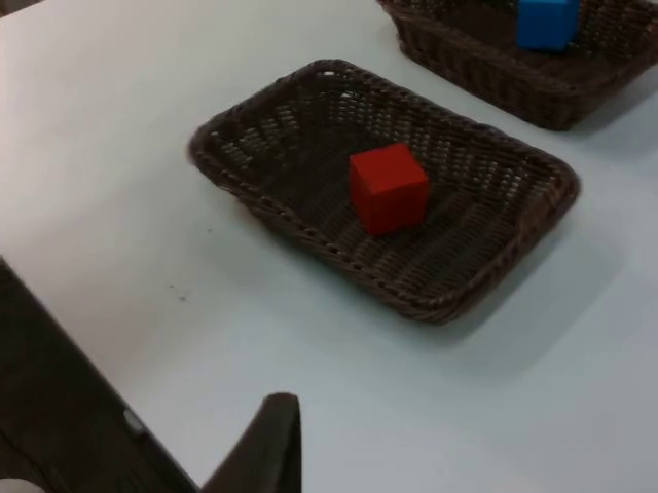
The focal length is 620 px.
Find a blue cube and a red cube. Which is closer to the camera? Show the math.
Blue cube: pixel (546, 21), depth ≈ 65.8 cm
Red cube: pixel (388, 187), depth ≈ 48.9 cm
Comparison: 48.9 < 65.8
Answer: red cube
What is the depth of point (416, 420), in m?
0.425
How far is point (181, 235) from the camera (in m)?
0.556
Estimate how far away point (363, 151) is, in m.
0.599
